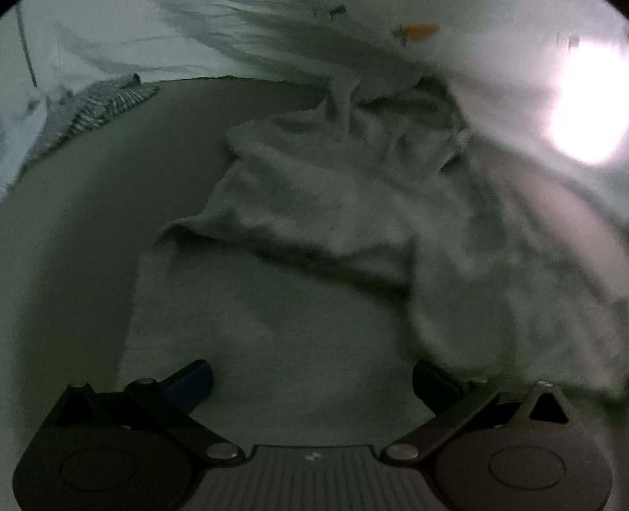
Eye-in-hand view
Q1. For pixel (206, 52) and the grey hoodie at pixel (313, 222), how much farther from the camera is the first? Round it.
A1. Seen from the camera, pixel (206, 52) lies further off than the grey hoodie at pixel (313, 222) by about 23 centimeters.

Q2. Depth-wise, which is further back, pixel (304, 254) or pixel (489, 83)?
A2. In this photo, of pixel (304, 254) and pixel (489, 83), the more distant one is pixel (489, 83).

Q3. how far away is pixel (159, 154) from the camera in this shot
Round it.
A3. From where the picture was taken, pixel (159, 154) is about 28 centimeters away.

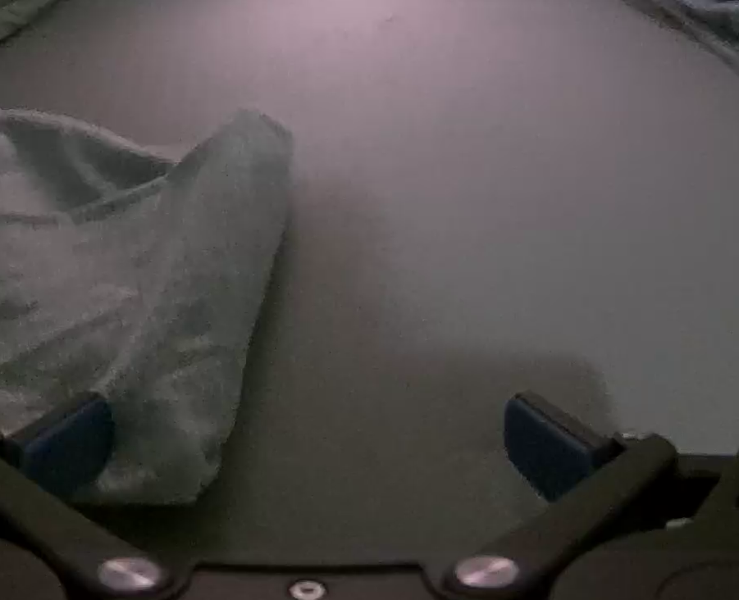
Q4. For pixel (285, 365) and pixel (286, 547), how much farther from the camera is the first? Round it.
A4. Seen from the camera, pixel (285, 365) lies further off than pixel (286, 547) by about 4 centimeters.

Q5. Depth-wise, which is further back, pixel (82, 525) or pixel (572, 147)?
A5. In this photo, of pixel (82, 525) and pixel (572, 147), the more distant one is pixel (572, 147).

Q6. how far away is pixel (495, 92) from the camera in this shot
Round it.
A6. From where the picture was taken, pixel (495, 92) is about 29 centimeters away.

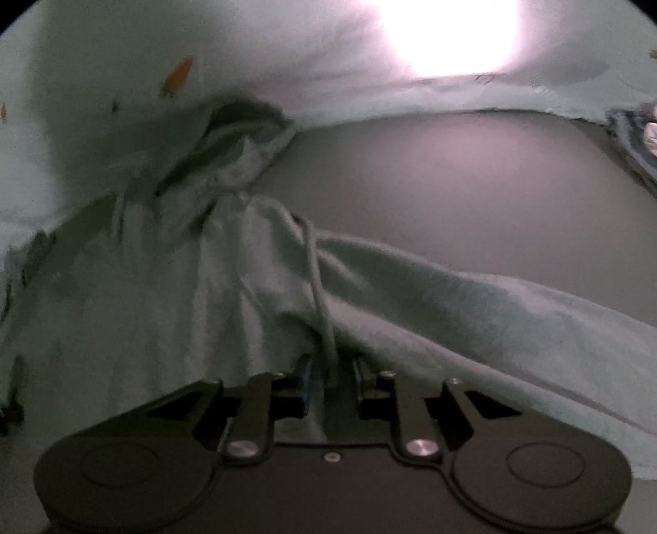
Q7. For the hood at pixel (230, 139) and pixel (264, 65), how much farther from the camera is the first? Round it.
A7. Seen from the camera, the hood at pixel (230, 139) lies further off than pixel (264, 65) by about 6 centimeters.

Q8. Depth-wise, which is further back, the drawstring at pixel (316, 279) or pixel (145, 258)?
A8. In this photo, of the drawstring at pixel (316, 279) and pixel (145, 258), the more distant one is pixel (145, 258).

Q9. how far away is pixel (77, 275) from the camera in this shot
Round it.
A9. From where the picture was taken, pixel (77, 275) is about 28 centimeters away.

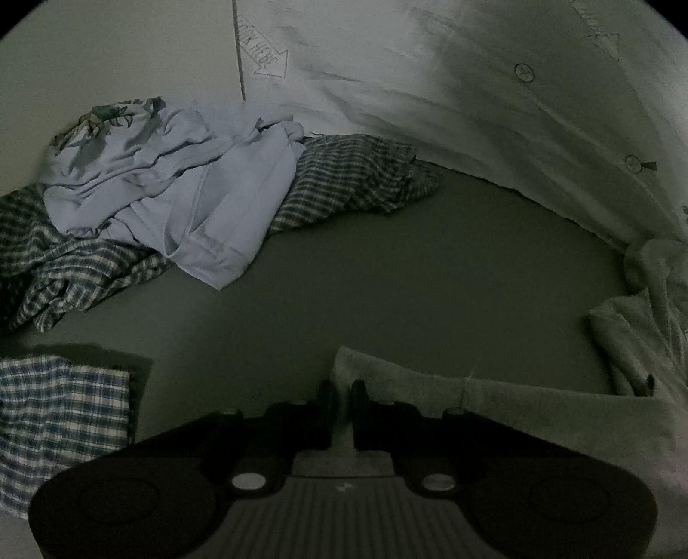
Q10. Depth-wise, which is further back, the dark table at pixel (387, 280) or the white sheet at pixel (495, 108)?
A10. In this photo, of the dark table at pixel (387, 280) and the white sheet at pixel (495, 108), the more distant one is the white sheet.

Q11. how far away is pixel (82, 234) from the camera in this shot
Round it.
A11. From where the picture was taken, pixel (82, 234) is about 17 centimeters away.

